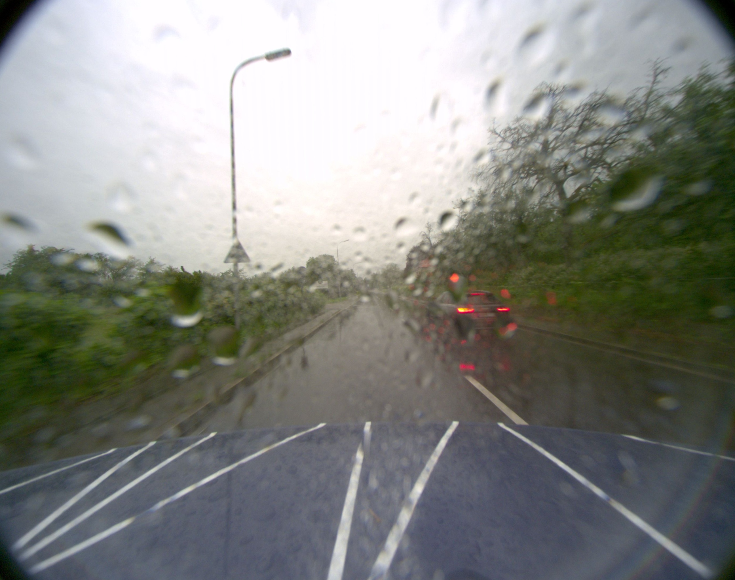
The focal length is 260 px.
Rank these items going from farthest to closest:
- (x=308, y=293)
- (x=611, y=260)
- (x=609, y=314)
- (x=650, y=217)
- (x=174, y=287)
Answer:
(x=174, y=287)
(x=308, y=293)
(x=611, y=260)
(x=609, y=314)
(x=650, y=217)

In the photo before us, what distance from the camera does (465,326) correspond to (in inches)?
272

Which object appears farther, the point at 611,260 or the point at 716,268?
the point at 611,260

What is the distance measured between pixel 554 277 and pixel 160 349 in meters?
16.3

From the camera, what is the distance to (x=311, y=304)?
1660 cm

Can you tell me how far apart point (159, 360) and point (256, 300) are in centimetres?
502

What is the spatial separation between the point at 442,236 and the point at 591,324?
25.2 meters

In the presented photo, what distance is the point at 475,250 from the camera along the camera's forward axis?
18.7 m

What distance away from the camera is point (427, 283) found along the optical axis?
45992 millimetres

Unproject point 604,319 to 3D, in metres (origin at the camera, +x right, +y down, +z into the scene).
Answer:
(7.29, 0.84, 8.00)

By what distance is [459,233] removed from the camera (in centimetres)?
2844

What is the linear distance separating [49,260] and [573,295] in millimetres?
74771

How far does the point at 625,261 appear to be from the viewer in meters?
11.4

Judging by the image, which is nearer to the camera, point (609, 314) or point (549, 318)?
point (609, 314)

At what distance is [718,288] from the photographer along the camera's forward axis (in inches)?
281

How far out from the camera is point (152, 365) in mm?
4744

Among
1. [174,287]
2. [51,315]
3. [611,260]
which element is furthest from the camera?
[174,287]

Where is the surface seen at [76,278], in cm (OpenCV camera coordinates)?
(-5213, -258, 4605)

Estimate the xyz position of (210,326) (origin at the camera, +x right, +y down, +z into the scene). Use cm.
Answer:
(-453, 95, 740)

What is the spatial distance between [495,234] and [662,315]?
15545mm

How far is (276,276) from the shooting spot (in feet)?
155

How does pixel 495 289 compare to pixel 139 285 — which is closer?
pixel 495 289

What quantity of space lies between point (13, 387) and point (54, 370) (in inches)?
13.8
